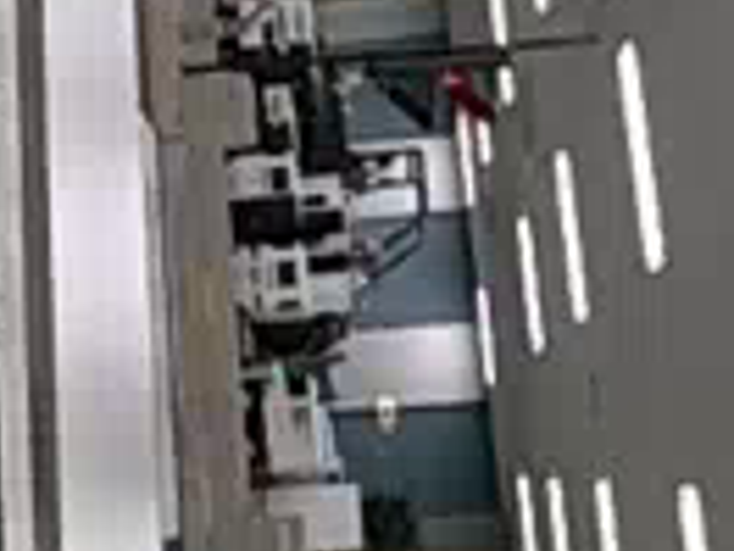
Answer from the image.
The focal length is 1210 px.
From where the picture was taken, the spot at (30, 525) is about 11.5ft away.
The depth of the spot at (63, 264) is 4.4ft.
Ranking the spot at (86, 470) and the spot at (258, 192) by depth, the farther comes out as the spot at (258, 192).
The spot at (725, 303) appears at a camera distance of 18.6ft.
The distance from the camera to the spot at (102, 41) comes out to 5.6ft.
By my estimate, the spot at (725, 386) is 19.0ft from the camera.
